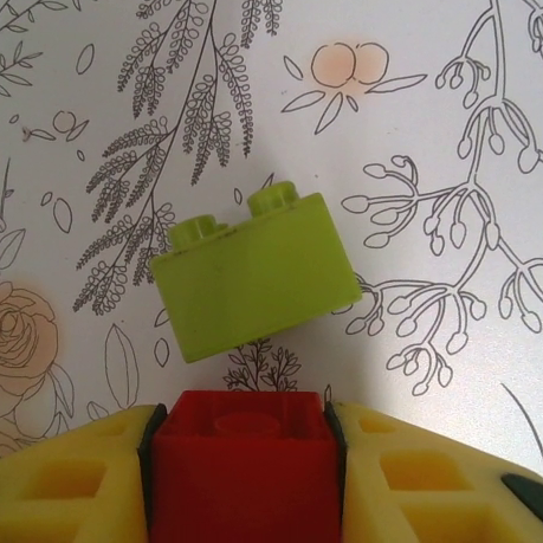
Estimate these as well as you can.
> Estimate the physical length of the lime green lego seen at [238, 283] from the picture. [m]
I make the lime green lego seen at [238, 283] about 0.031 m.
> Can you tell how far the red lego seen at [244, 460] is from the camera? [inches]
The depth is 3.0 in.
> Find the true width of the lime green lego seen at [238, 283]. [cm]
Looks like 1.9 cm.
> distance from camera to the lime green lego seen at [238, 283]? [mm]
Roughly 77 mm.
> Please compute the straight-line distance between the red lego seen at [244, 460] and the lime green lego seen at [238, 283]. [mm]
Around 29 mm.
